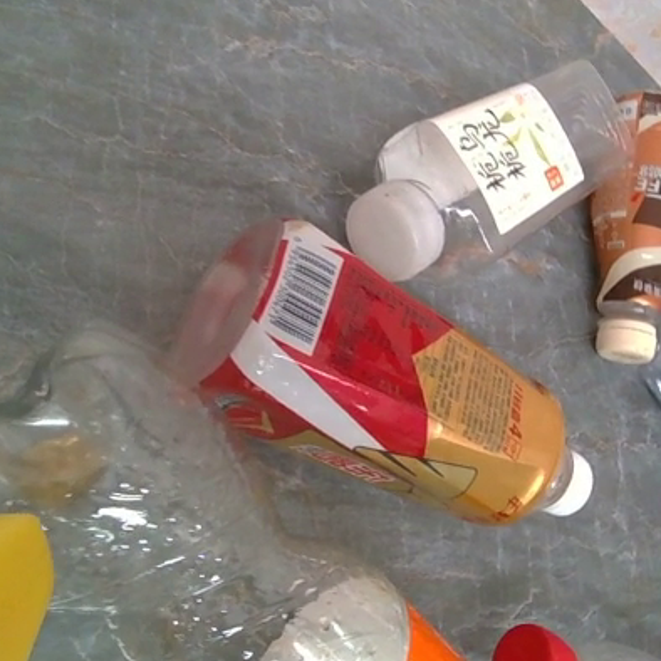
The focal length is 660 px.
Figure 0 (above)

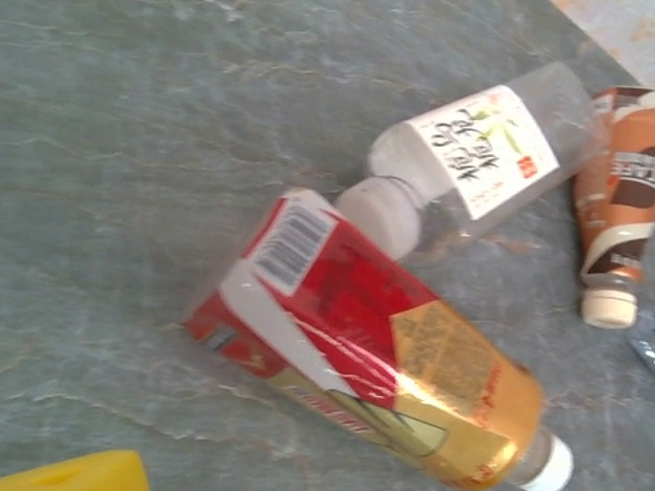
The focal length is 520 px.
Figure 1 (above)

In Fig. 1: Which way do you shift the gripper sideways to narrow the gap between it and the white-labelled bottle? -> right
